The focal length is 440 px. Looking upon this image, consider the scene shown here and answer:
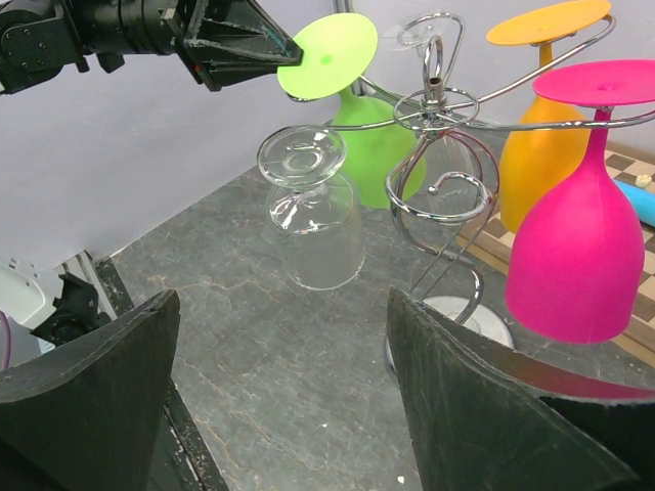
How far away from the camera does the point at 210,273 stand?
0.719 m

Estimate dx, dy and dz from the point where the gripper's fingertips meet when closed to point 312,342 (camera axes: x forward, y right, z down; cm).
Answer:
(43.4, -0.5, 11.0)

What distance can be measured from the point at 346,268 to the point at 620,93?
194 mm

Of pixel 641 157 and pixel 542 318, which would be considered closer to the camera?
pixel 542 318

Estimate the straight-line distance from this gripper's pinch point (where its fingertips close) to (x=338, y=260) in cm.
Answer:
18.0

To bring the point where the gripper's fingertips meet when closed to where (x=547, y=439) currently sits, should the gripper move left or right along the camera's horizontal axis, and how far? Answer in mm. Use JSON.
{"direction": "right", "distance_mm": 45}

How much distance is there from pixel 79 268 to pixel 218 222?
0.289 m

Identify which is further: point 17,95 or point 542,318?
point 17,95

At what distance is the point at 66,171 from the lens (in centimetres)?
76.0

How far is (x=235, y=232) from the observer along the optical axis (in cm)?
78.1

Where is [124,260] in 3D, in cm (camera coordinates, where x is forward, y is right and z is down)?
(79.4, -38.1, 2.8)

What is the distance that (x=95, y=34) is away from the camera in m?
0.359

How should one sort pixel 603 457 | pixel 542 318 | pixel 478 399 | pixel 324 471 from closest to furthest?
1. pixel 603 457
2. pixel 478 399
3. pixel 542 318
4. pixel 324 471

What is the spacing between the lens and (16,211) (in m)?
0.736

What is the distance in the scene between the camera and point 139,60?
75.5 cm

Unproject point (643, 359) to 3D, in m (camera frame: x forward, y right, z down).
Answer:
(0.485, 0.324, 0.118)

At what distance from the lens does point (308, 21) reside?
932 mm

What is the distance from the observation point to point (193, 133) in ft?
2.901

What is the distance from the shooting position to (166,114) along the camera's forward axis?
0.828 metres

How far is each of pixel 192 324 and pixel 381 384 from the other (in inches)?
11.62

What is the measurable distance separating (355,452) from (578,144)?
358mm

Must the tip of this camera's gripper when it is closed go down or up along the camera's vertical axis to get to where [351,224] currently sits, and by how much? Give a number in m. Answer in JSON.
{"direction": "up", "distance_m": 0.032}

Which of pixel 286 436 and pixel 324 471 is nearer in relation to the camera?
pixel 324 471

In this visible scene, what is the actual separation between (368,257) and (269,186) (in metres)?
0.288

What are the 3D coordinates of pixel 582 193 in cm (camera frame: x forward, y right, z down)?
(28.8, 15.7, -3.2)

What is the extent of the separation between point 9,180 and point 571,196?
2.683ft

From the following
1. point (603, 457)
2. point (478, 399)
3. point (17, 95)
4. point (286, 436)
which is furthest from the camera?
point (17, 95)
